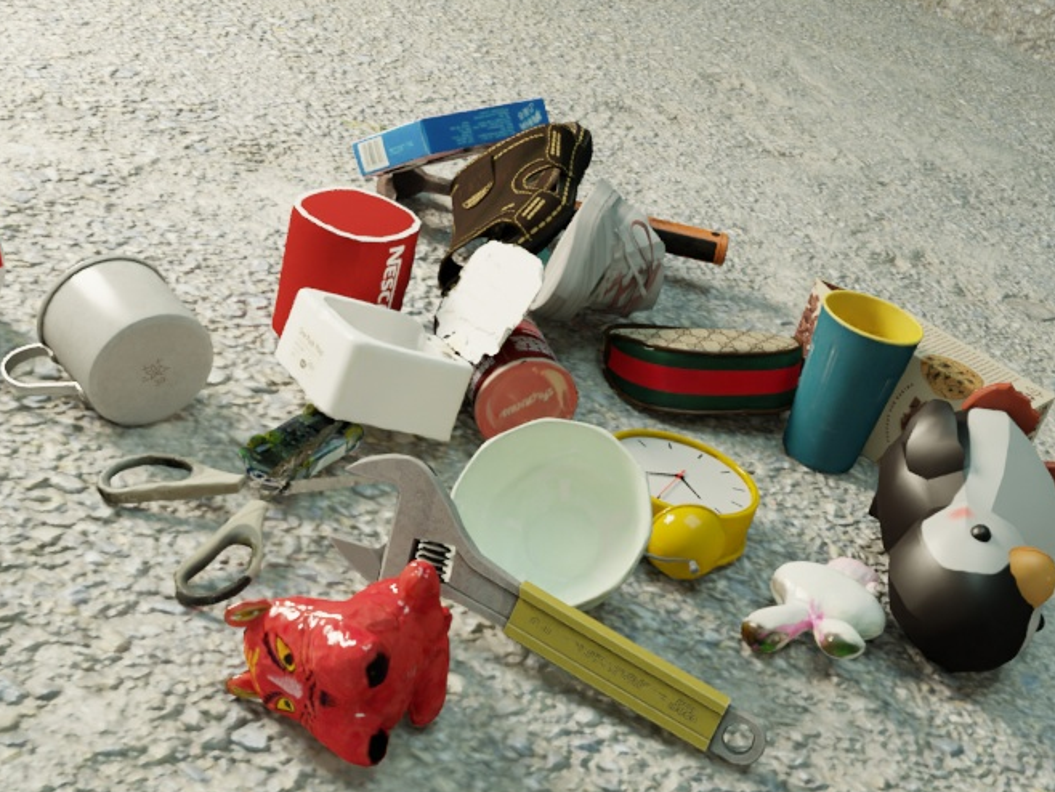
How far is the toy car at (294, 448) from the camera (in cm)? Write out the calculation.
Endpoints: (249, 478), (352, 423)
Real size: about 7.1 cm
Size in the image = sqrt((352 - 249)^2 + (478 - 423)^2) = 117 px
Focal length: about 1470 px
Depth = focal length * real size / size in the image = 1470 * 7.1 / 117 = 89.2 cm
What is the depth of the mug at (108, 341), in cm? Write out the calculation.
Endpoints: (2, 358), (212, 358)
Real size: about 12.6 cm
Size in the image = 212 - 2 = 210 px
Depth = focal length * real size / size in the image = 1470 * 12.6 / 210 = 88.2 cm
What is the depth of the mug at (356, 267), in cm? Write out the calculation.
Endpoints: (282, 261), (413, 261)
Real size: about 9.3 cm
Size in the image = 413 - 282 = 131 px
Depth = focal length * real size / size in the image = 1470 * 9.3 / 131 = 104.4 cm
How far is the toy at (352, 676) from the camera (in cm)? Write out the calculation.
Endpoints: (225, 684), (447, 683)
Real size: about 11.1 cm
Size in the image = sqrt((447 - 225)^2 + (684 - 683)^2) = 222 px
Depth = focal length * real size / size in the image = 1470 * 11.1 / 222 = 73.5 cm
